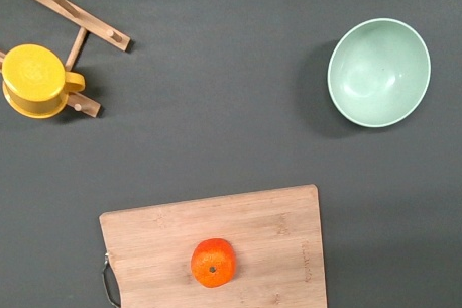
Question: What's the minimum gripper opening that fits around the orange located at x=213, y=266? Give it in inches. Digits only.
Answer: 2.5

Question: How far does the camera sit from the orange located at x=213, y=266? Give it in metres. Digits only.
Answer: 0.552

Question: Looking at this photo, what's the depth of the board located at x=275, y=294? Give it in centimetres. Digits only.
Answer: 62.6

